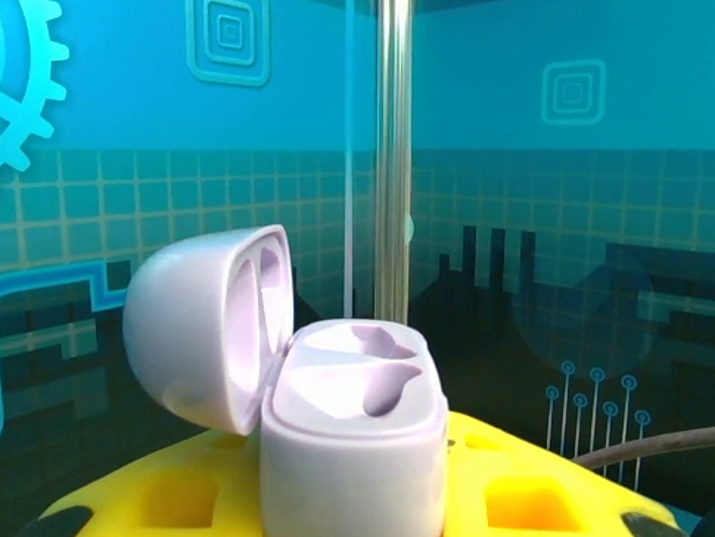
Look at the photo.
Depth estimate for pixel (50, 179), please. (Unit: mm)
512
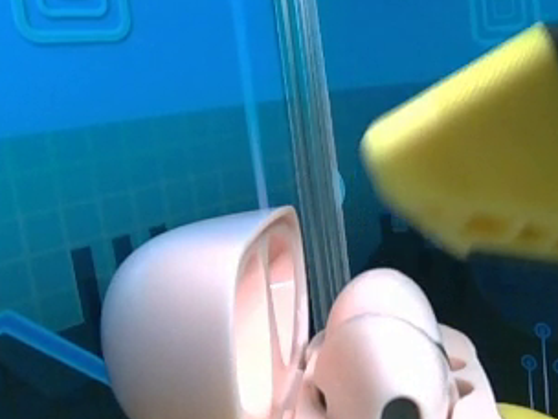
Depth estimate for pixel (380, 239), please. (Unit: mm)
859
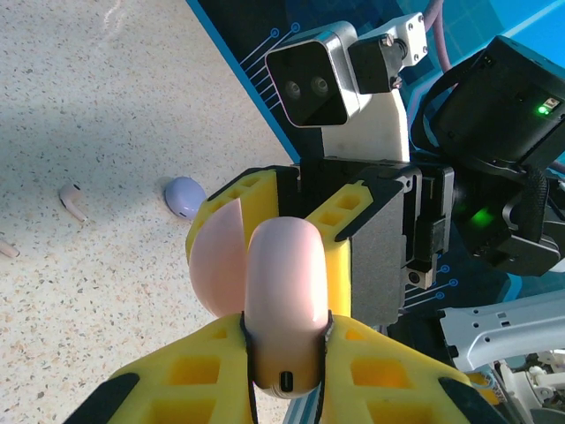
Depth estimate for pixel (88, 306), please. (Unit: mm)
257
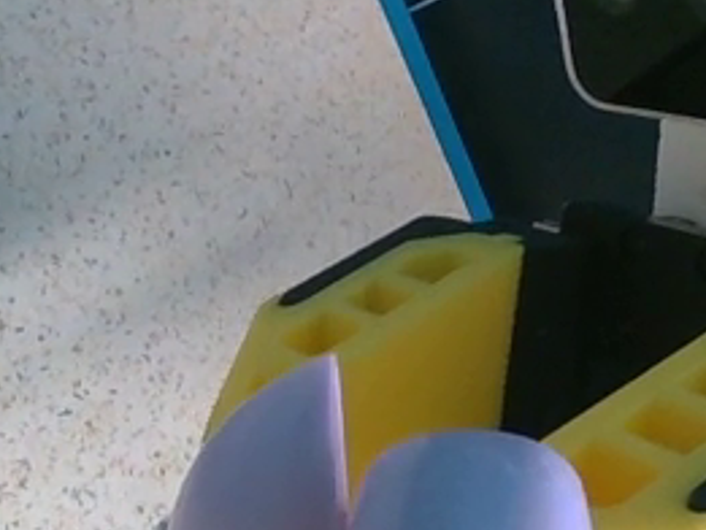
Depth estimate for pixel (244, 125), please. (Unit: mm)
456
